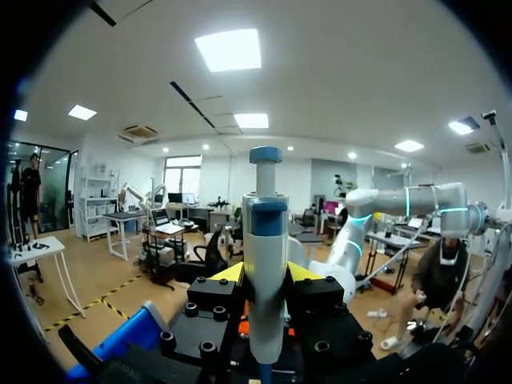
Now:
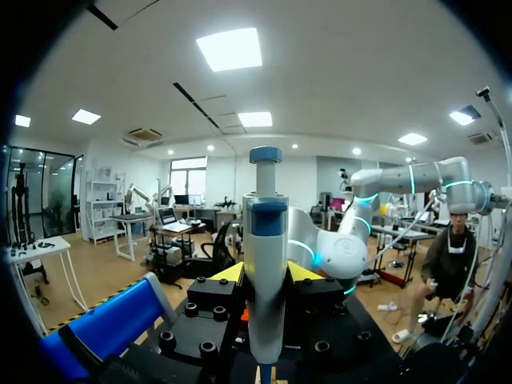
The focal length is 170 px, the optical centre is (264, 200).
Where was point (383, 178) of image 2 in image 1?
[378, 199]
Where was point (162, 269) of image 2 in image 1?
[154, 269]
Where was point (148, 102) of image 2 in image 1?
[144, 100]
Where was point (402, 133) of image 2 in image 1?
[398, 140]
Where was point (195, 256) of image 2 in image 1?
[188, 257]
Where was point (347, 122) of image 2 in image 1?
[344, 127]
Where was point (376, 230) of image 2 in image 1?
[369, 236]
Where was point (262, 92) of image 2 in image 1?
[259, 94]
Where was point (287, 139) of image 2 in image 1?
[283, 141]
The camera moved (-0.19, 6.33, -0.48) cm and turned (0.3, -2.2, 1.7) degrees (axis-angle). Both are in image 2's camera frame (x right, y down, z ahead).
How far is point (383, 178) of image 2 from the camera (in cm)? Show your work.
Same point in image 1: (378, 199)
Lens distortion: too large to triangulate
Depth ≈ 47.7 cm
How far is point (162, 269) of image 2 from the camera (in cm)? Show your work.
Same point in image 1: (154, 269)
Lens distortion: too large to triangulate
Depth ≈ 198.3 cm
